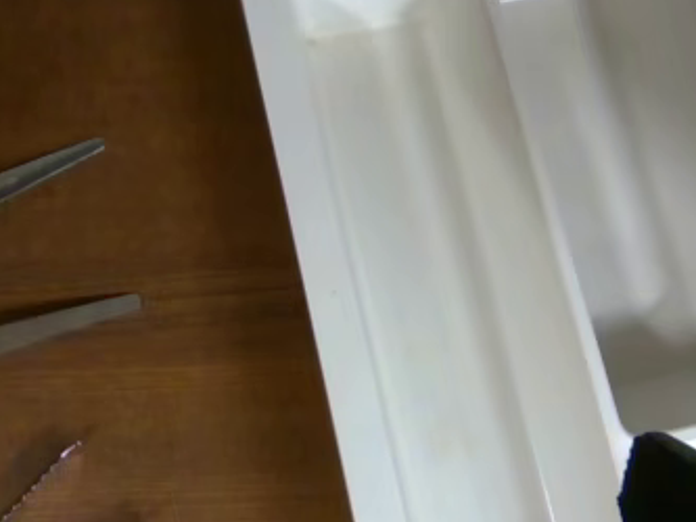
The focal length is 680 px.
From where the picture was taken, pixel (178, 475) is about 10.6 in away.
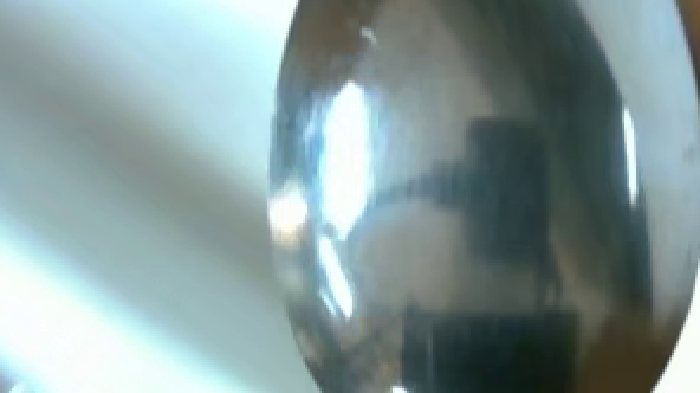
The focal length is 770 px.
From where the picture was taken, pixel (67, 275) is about 10.4 in away.
